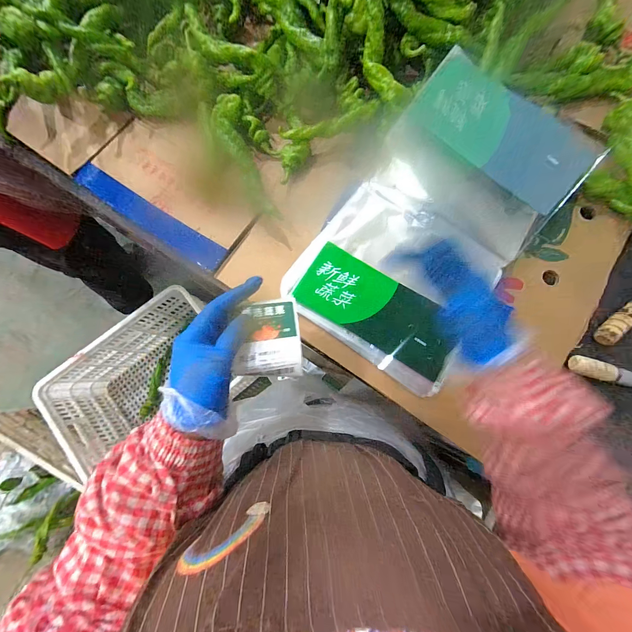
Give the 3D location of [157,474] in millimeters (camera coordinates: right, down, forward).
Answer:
(-118, 119, 213)

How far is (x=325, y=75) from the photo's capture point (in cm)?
41.4

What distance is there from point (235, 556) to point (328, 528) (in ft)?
0.189

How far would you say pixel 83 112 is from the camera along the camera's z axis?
1.556ft

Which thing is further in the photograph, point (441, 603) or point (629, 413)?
point (629, 413)

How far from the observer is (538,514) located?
9.32 inches

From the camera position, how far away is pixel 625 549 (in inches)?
8.01

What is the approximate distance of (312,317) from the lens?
0.408m

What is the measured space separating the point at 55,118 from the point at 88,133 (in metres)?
0.052

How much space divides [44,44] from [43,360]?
1495mm

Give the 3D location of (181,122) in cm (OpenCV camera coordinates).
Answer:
(-22.0, -31.7, 46.7)

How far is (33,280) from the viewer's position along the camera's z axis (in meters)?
1.322

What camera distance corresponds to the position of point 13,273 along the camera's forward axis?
1318 mm

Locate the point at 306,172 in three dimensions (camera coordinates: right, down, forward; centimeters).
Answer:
(-1.5, -23.0, 45.5)

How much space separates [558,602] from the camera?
18.1cm

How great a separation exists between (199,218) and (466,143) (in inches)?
15.76

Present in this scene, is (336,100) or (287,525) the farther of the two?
(336,100)

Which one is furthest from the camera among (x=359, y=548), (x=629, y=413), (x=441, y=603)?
(x=629, y=413)

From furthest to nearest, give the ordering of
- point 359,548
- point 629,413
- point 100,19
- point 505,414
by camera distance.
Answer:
1. point 100,19
2. point 629,413
3. point 505,414
4. point 359,548

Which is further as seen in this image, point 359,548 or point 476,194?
point 476,194

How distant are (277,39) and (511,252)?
485 millimetres

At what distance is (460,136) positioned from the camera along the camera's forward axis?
383 mm

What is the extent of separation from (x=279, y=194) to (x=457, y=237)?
0.276 meters
